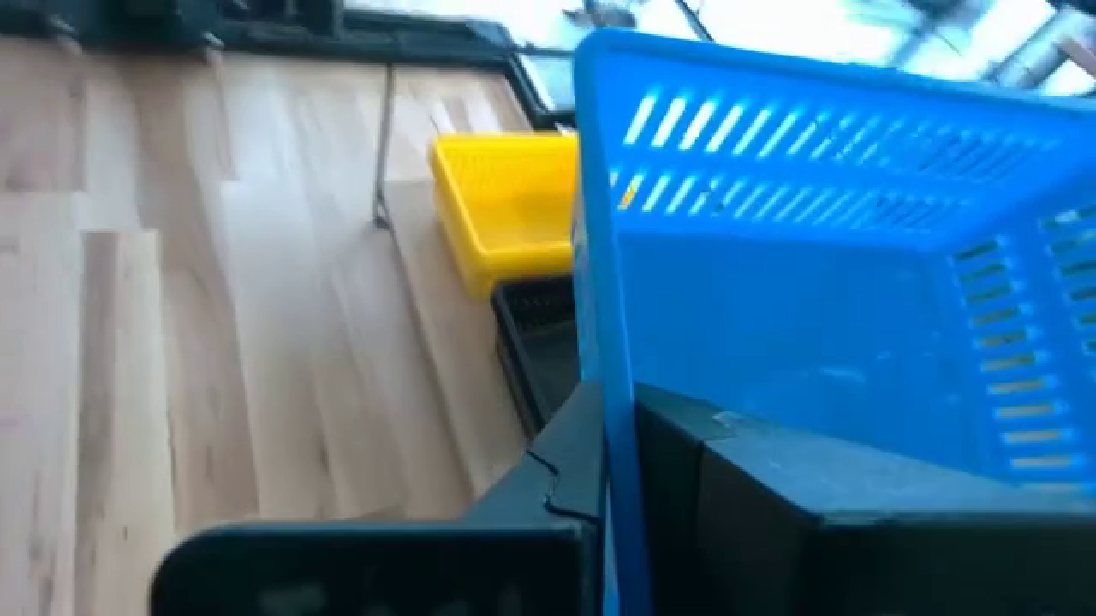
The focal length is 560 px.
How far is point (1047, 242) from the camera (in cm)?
19.9
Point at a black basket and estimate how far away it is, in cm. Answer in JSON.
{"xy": [531, 302], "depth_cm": 43.4}
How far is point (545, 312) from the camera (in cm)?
44.9
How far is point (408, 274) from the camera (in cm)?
46.2
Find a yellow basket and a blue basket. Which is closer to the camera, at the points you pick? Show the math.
Yellow basket: pixel (504, 173), depth ~ 48.1 cm
Blue basket: pixel (834, 230), depth ~ 21.1 cm
Depths: 21.1 < 48.1
Closer: blue basket
